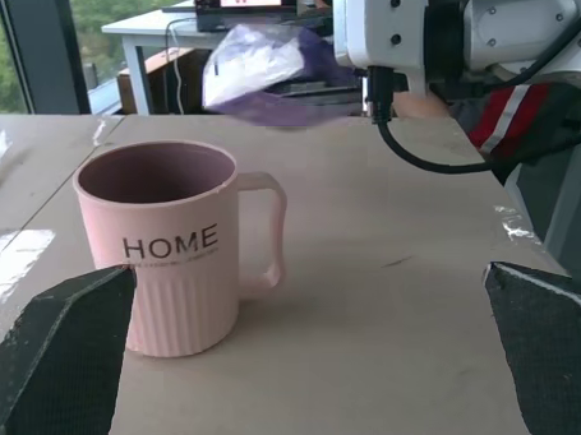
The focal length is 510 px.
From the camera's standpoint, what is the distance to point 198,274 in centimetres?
25.7

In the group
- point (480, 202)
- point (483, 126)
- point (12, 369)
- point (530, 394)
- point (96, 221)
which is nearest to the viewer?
point (12, 369)

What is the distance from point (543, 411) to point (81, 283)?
0.081 m

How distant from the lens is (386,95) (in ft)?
0.988

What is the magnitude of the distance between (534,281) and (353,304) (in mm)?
246

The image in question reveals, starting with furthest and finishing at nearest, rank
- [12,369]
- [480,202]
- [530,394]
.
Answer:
1. [480,202]
2. [530,394]
3. [12,369]

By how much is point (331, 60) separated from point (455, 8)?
79 mm

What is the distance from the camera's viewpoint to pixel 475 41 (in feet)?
1.008

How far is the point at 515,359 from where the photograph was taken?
0.306 feet

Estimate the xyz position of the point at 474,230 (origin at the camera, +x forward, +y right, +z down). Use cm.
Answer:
(41.6, 15.0, 1.1)

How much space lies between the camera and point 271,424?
248 mm

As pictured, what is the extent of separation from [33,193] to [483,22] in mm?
410

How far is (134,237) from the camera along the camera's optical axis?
0.242 meters

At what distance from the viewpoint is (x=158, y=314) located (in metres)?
0.262

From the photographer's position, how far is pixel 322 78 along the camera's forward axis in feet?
1.020

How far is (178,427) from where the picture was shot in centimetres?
24.5

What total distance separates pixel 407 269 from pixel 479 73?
139mm

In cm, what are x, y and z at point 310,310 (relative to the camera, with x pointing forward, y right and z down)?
(32.4, 1.3, 6.1)

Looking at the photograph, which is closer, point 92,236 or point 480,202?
point 92,236

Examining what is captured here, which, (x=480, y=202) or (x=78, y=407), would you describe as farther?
(x=480, y=202)

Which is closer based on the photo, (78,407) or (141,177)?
(78,407)

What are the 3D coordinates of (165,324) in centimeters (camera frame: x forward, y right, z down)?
(26.6, -6.8, 5.8)
